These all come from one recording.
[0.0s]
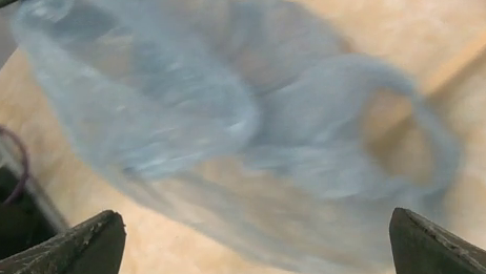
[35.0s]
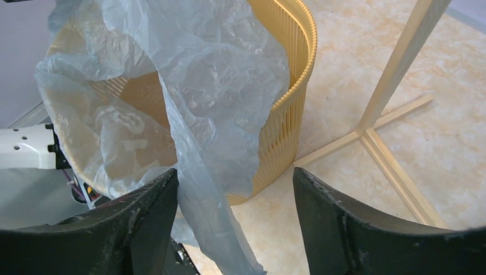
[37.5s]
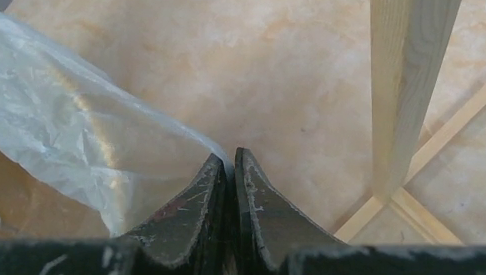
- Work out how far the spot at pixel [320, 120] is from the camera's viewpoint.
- 42.3 cm
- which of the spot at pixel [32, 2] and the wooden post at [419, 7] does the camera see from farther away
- the spot at pixel [32, 2]
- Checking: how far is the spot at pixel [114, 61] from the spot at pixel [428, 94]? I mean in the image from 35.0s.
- 50.2 cm
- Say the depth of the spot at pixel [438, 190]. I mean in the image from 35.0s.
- 39.9 cm
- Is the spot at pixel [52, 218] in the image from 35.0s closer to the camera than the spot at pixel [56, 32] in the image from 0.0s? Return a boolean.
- false
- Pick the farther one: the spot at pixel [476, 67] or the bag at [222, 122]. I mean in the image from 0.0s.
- the spot at pixel [476, 67]
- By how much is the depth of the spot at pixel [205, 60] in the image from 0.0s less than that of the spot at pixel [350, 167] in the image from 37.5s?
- 16.1 cm
